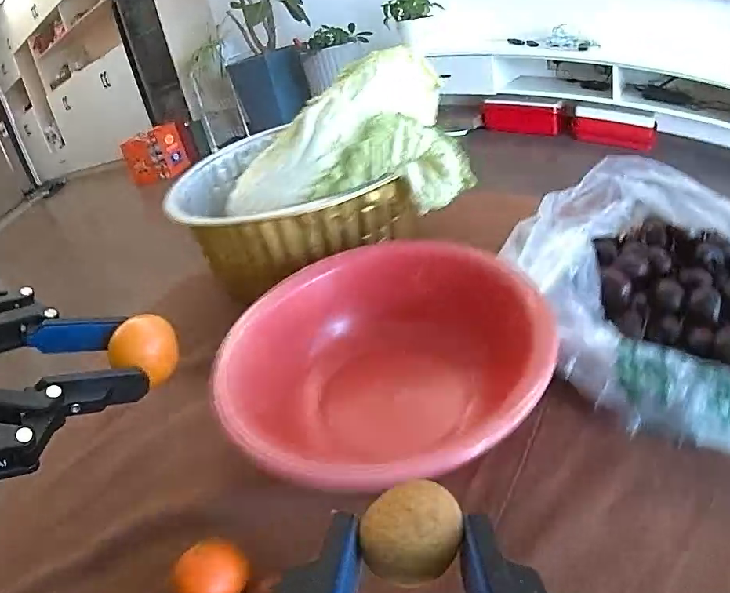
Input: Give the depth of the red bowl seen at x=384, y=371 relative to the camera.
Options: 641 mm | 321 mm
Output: 321 mm
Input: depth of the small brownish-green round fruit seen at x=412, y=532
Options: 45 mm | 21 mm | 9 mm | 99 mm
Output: 99 mm
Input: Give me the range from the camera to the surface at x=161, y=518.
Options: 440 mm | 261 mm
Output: 261 mm
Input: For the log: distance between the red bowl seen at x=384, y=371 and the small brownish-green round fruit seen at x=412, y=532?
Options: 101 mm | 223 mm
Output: 223 mm
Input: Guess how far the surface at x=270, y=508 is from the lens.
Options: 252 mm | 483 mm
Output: 252 mm
